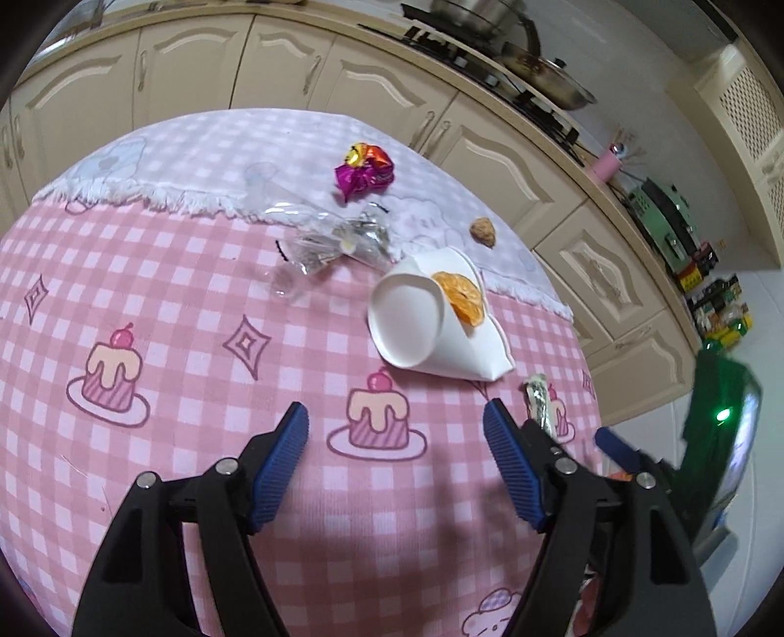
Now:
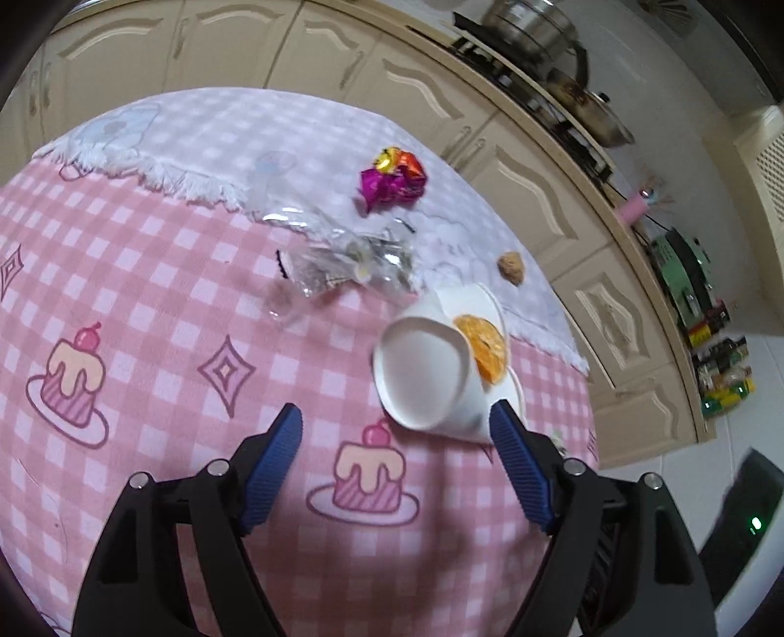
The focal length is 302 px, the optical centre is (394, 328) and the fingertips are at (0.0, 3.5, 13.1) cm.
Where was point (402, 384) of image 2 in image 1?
[392, 332]
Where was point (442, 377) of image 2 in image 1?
[425, 320]
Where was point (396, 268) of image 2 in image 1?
[375, 241]
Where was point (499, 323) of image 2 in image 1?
[473, 277]
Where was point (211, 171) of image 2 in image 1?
[206, 187]
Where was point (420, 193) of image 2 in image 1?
[390, 179]
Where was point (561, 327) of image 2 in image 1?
[540, 280]
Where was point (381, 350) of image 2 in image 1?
[373, 308]
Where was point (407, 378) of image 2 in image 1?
[396, 326]
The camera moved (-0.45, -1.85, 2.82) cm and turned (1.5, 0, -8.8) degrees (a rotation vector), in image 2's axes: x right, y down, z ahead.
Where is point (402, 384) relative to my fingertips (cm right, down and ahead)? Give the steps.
Match in image 1: (392, 332)
Lens distortion: small
With the camera's turn undone = (392, 332) rotated by (-1.5, 0, 8.8) degrees = (391, 340)
Disparity in y = 340 - 384 = -44 px
Pixels from centre = 340 - 328 = 12 px
Depth = (focal length * move down - pixels from centre * move ahead) / disparity = (302 * (-1.85) - 12 * 2.82) / (-44) = (-558.7 - 33.84) / (-44) = -592.54 / (-44) = 13.5 cm
Right of the camera = (x - centre x) * depth / focal length = (402 - 394) * 13.5 / 302 = 0.4 cm
Down from the camera = (y - centre y) * depth / focal length = (384 - 328) * 13.5 / 302 = 2.5 cm
From the fingertips = (right, down, depth) - fingertips = (0.4, 2.5, 13.5) - (0.0, 3.5, 13.1) = (0.4, -1.0, 0.4) cm
Between the fingers? maybe
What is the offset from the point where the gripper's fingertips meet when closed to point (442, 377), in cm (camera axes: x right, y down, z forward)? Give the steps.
Match in image 1: (425, 320)
Lens distortion: small
With the camera's turn undone = (425, 320) rotated by (-1.5, 0, 8.8) degrees = (425, 333)
Disparity in y = 333 - 377 = -44 px
Pixels from centre = 333 - 328 = 5 px
Depth = (focal length * move down - pixels from centre * move ahead) / disparity = (302 * (-1.85) - 5 * 2.82) / (-44) = (-558.7 - 14.1) / (-44) = -572.8 / (-44) = 13.0 cm
Right of the camera = (x - centre x) * depth / focal length = (442 - 394) * 13.0 / 302 = 2.1 cm
Down from the camera = (y - centre y) * depth / focal length = (377 - 328) * 13.0 / 302 = 2.1 cm
From the fingertips = (right, down, depth) - fingertips = (2.1, 2.1, 13.0) - (0.0, 3.5, 13.1) = (2.1, -1.4, -0.1) cm
Between the fingers? maybe
